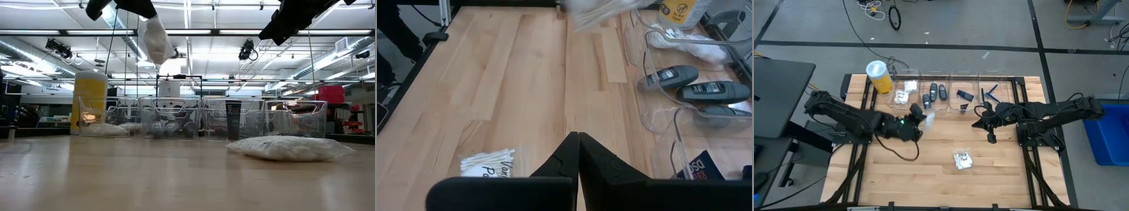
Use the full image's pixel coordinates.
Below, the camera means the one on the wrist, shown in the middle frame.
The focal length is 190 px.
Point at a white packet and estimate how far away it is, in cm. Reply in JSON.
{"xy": [488, 163], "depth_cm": 29.0}
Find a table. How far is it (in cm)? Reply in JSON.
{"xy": [511, 82], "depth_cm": 40.9}
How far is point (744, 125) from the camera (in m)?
0.352
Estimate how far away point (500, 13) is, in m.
0.566
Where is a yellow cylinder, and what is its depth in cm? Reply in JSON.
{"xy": [677, 12], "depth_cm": 49.5}
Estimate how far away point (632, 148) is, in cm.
32.6
